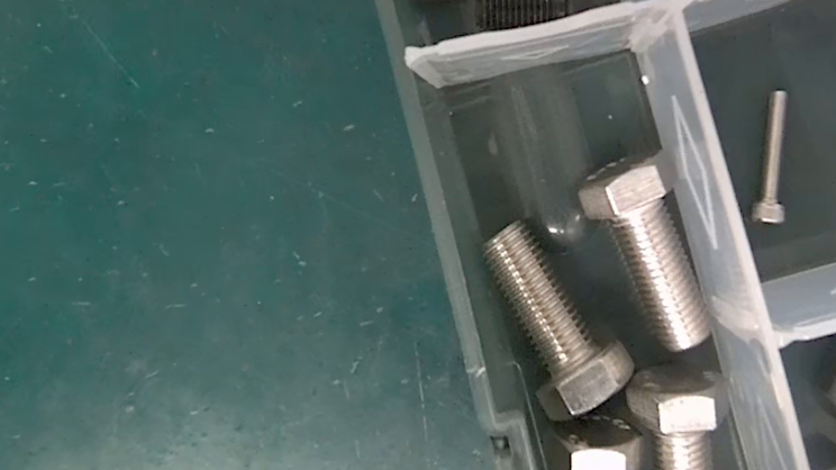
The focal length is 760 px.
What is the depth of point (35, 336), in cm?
24.1
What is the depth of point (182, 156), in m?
0.239
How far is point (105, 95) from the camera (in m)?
0.242
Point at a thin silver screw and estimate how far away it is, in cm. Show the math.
Location: (778, 102)
Edges: (768, 223), (770, 94)
Span in the image = sqrt((770 - 768)**2 + (223 - 94)**2) = 129 px
True span ~ 3.5 cm
Depth = focal length * true span / span in the image = 760 * 3.5 / 129 = 20.6 cm
